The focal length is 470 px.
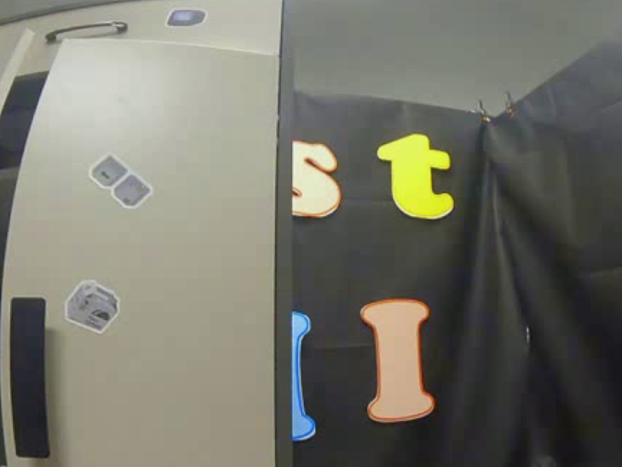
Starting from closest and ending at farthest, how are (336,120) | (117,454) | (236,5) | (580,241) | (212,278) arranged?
(117,454)
(212,278)
(236,5)
(580,241)
(336,120)

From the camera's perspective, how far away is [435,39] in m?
1.483

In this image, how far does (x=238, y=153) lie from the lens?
18.24 inches

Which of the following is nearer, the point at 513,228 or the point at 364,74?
the point at 513,228

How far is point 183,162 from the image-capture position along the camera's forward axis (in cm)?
43.6

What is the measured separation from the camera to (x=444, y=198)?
1219 mm

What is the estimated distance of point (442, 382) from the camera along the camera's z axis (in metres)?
1.020

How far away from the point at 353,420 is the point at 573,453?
0.515 meters

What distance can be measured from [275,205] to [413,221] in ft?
2.557

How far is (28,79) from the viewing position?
1.606ft

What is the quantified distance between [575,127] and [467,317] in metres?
0.601

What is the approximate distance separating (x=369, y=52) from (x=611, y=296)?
3.617 feet

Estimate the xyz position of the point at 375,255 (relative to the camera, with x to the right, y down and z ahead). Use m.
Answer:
(0.156, 0.059, 1.122)

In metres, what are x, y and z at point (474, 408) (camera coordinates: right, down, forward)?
(0.403, 0.463, 0.992)

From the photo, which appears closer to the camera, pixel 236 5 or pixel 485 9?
pixel 236 5

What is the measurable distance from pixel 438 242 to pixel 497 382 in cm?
42.6

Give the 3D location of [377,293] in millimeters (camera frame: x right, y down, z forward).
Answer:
(160, 159, 1085)

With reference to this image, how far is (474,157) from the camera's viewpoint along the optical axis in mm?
1292

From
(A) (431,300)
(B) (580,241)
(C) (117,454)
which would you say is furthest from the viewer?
(A) (431,300)

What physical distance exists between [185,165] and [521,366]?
0.945 metres

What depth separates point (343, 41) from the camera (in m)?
1.413

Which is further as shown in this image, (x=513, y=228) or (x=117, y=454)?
(x=513, y=228)

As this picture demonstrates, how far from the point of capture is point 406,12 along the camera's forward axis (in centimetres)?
152.8
